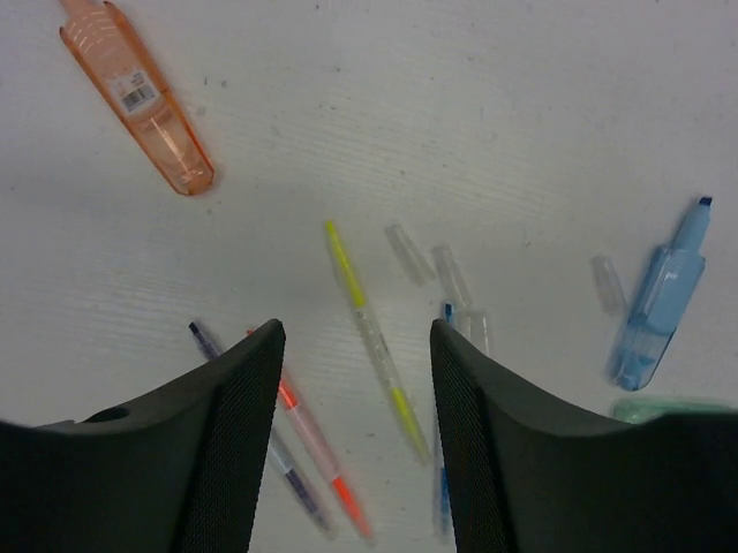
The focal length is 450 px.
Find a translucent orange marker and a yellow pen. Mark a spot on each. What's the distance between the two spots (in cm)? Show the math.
Translucent orange marker: pixel (98, 35), depth ≈ 18.3 cm
Yellow pen: pixel (367, 323), depth ≈ 23.4 cm
Gap across the image ≈ 16.5 cm
Depth gap = 23.4 - 18.3 = 5.1 cm
Distance = sqrt(gap across the image^2 + depth gap^2) = sqrt(16.5^2 + 5.1^2) = 17.3 cm
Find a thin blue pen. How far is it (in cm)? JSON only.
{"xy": [278, 454], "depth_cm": 23.5}
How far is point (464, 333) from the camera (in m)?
0.242
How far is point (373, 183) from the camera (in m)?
0.221
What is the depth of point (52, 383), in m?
0.218
